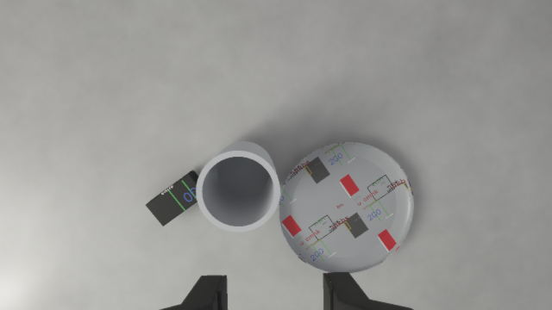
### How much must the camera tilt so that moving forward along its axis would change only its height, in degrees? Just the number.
9

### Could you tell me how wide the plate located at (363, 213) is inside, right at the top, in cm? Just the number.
13

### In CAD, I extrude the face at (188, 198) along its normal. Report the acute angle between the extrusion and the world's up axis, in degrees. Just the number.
0

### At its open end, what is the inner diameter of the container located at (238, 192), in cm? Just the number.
5

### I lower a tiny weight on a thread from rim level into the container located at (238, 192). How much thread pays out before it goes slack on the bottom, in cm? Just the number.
8

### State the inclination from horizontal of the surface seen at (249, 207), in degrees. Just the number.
89

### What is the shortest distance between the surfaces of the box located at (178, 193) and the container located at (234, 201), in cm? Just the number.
1

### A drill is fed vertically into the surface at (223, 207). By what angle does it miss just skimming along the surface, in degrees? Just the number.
1

